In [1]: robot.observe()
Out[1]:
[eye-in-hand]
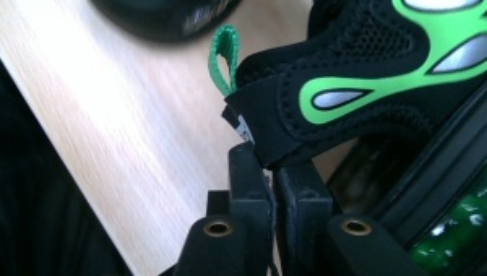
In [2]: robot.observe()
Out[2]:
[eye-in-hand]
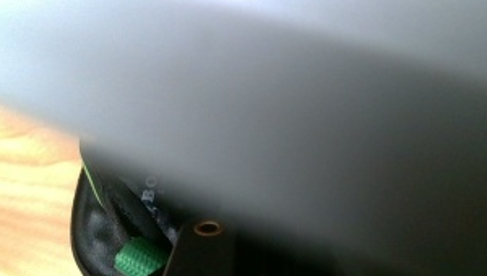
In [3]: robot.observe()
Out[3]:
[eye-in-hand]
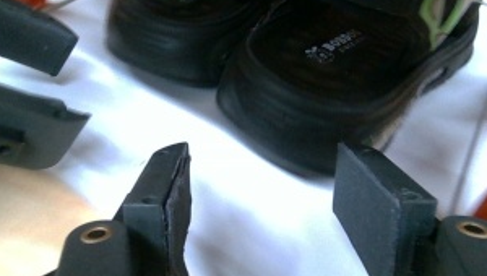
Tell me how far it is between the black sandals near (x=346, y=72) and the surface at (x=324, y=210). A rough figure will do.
5 cm.
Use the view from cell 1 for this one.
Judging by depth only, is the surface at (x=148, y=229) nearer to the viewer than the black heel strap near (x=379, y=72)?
Nope.
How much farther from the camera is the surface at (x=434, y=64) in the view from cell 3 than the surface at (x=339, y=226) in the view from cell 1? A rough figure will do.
8 cm.
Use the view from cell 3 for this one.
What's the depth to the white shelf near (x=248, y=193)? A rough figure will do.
14 cm.
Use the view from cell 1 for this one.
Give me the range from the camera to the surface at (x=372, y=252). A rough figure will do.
6 cm.
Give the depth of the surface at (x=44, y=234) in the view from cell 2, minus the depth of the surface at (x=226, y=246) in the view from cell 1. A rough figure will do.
13 cm.
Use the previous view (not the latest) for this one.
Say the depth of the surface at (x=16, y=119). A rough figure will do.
22 cm.
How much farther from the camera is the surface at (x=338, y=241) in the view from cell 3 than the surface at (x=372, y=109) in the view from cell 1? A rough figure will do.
4 cm.
